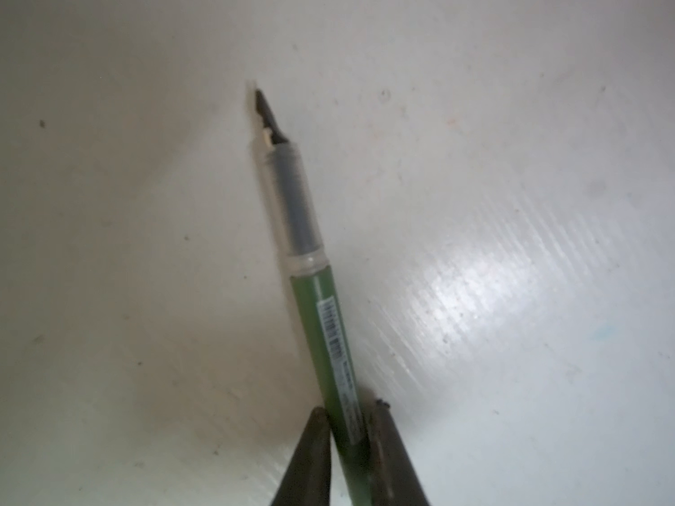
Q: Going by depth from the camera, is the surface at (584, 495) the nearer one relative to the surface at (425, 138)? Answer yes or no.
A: No.
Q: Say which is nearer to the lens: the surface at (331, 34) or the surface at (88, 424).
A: surface at (331, 34)
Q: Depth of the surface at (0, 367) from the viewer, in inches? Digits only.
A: 3.7
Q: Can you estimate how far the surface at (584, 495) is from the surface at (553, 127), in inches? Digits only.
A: 4.6
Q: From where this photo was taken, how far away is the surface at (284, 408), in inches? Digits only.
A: 3.9
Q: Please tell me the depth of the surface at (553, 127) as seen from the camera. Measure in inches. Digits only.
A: 3.1
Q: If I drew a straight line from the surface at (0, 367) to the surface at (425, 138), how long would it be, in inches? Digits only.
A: 5.5
